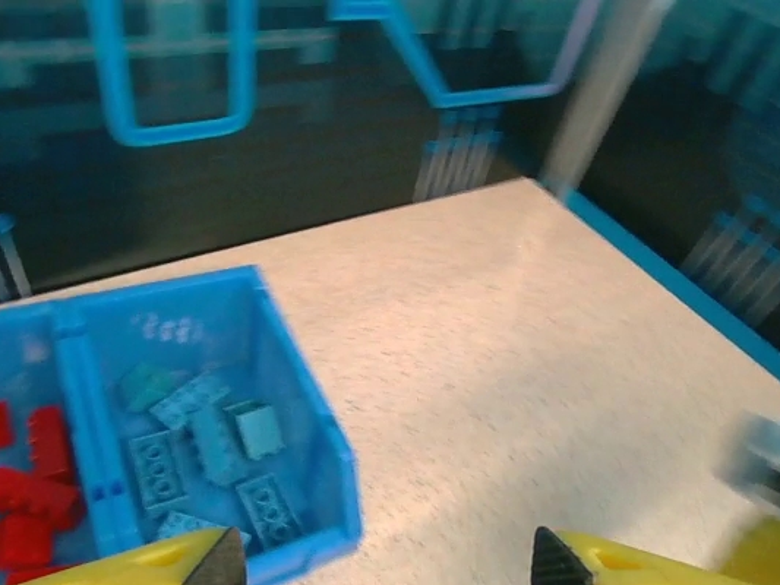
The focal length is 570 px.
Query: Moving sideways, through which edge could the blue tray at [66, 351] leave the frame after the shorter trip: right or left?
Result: left
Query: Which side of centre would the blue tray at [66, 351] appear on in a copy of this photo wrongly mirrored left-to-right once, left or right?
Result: right
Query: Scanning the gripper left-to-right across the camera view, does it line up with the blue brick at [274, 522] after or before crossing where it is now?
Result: before
